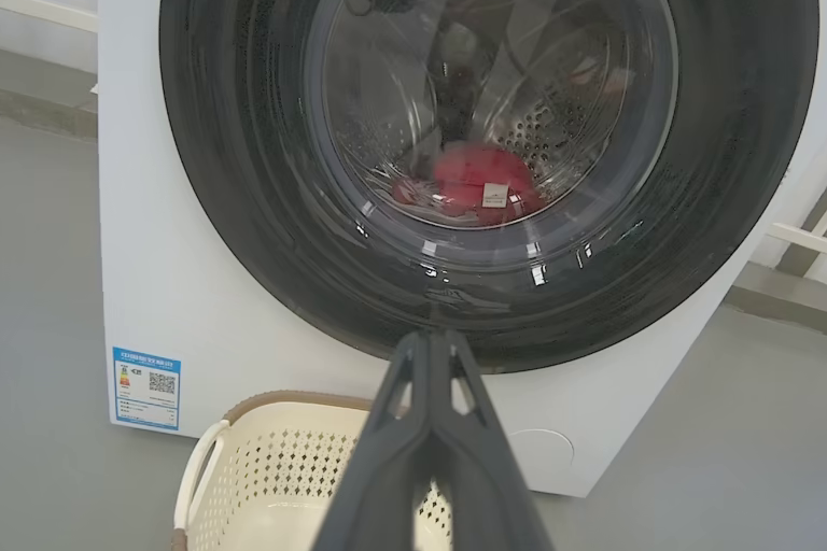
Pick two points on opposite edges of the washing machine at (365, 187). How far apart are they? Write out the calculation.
Actual span ≈ 52.6 cm
Endpoints: (100, 187), (782, 187)
Apparent span = 782 - 100 = 682 px
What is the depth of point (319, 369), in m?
0.512
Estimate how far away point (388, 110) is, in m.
0.454
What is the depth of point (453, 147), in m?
0.500
